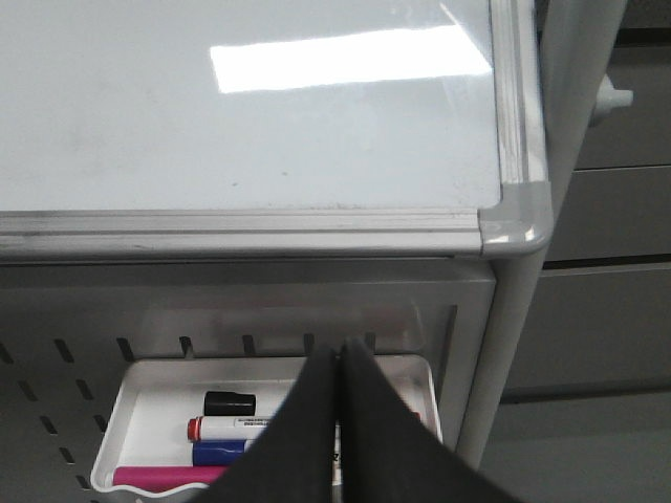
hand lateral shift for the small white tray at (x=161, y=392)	Left by 11.6 centimetres.
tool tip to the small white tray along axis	18.9 centimetres.
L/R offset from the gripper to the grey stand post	Right by 9.6 centimetres.
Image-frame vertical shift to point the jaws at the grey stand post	Up.
